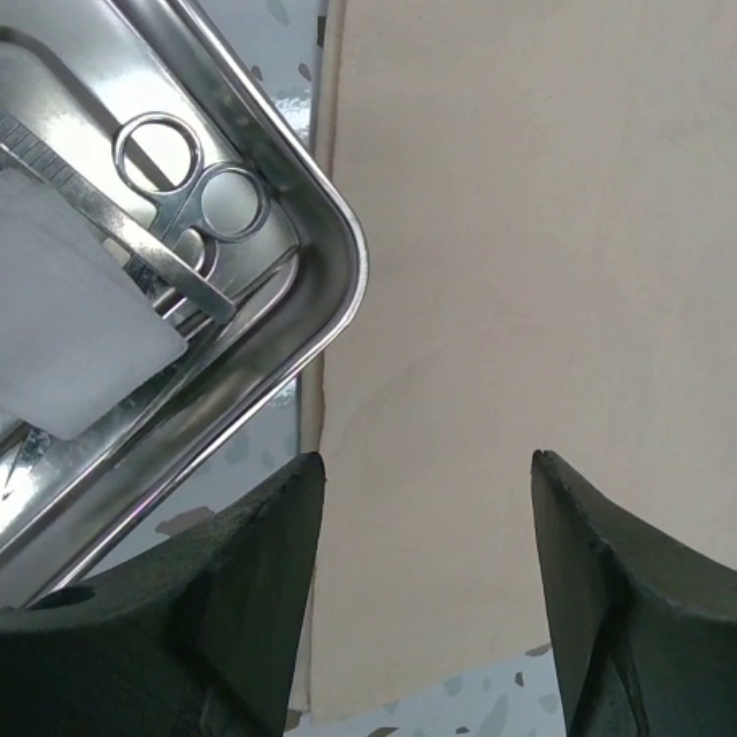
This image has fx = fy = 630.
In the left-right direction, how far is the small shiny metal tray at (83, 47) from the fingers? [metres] left 0.108
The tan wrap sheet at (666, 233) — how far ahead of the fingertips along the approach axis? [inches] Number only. 7.9
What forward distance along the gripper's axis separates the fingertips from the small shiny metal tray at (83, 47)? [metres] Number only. 0.117
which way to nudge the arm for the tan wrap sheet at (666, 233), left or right right
